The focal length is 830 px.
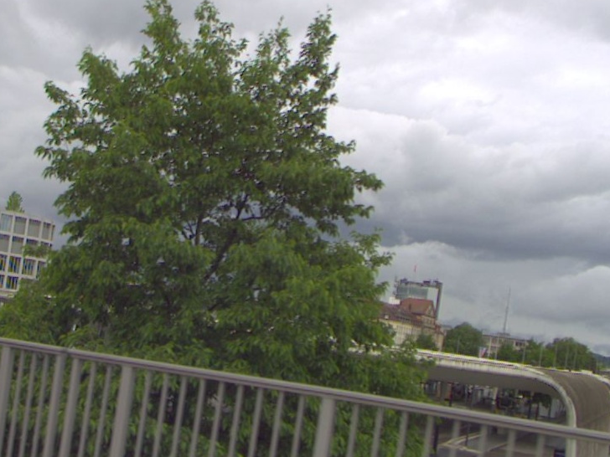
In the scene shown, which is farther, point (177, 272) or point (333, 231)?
point (333, 231)

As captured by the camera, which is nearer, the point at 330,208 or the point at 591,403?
the point at 330,208

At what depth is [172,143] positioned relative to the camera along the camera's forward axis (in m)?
10.7

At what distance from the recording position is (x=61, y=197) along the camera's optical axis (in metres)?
10.3

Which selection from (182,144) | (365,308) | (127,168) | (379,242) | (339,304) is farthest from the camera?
(379,242)

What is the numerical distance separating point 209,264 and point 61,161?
222 cm

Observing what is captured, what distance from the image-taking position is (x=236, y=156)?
10773 millimetres

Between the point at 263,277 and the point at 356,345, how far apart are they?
8.06ft

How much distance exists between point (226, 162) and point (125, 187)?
1441 mm

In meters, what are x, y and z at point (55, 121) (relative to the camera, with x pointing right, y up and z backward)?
(-3.02, 1.26, -9.88)

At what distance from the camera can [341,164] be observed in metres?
12.0

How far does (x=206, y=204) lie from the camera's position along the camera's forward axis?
10.6m

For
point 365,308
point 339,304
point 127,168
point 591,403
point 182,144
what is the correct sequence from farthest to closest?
point 591,403 > point 365,308 > point 182,144 > point 127,168 > point 339,304

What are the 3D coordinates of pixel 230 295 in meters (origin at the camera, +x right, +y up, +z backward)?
(-0.94, -0.81, -10.40)

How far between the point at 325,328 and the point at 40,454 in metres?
3.84

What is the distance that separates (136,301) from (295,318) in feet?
10.4

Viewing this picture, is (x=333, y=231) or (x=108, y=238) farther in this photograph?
(x=333, y=231)

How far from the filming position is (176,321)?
12052 millimetres

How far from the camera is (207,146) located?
1128 centimetres

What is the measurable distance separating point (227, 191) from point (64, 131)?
2.18m

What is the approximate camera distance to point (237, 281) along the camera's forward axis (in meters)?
10.7

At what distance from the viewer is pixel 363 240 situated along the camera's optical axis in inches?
543

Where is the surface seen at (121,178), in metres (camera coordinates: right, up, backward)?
(-2.21, 0.60, -9.92)
